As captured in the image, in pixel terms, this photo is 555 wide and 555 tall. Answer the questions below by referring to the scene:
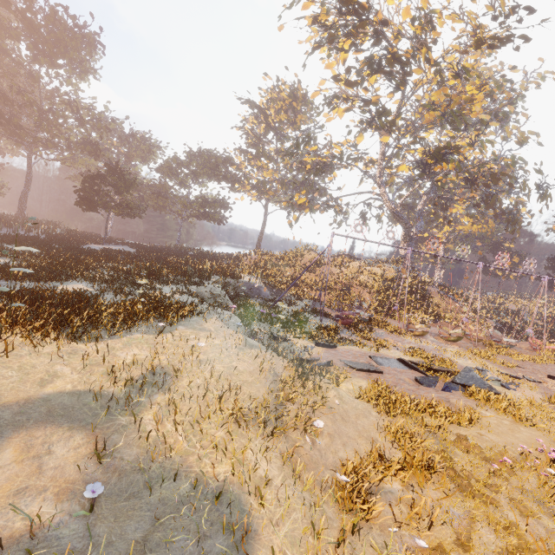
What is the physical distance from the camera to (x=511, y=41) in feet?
63.4

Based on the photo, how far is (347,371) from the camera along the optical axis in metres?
11.3

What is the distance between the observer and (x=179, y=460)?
482 centimetres

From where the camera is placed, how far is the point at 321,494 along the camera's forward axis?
15.3 feet

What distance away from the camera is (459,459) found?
6.46m

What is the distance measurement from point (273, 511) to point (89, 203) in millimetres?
33683

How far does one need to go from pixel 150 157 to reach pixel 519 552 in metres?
61.0

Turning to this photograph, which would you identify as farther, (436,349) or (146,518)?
(436,349)

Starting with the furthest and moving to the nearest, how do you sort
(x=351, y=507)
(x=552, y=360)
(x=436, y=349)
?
(x=552, y=360) → (x=436, y=349) → (x=351, y=507)

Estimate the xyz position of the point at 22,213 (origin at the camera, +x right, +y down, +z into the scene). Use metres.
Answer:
(-34.91, -8.71, 37.94)

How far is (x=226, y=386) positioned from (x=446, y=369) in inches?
440

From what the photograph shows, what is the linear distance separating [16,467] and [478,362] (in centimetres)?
1958

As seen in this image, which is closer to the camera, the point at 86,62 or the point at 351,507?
the point at 351,507

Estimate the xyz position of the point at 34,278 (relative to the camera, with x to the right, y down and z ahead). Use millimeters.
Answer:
(-10368, 55, 11828)

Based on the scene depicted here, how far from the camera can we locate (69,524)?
3.59 meters

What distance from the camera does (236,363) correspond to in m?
8.09

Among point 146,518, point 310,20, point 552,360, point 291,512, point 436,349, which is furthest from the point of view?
point 310,20

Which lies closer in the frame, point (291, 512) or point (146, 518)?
point (146, 518)

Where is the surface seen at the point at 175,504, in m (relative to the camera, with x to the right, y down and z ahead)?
(-1.51, 3.36, 4.11)

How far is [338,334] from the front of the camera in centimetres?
1666

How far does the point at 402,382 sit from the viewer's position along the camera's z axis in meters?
11.3

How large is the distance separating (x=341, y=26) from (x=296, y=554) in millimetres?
28285

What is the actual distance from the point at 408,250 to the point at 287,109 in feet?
133
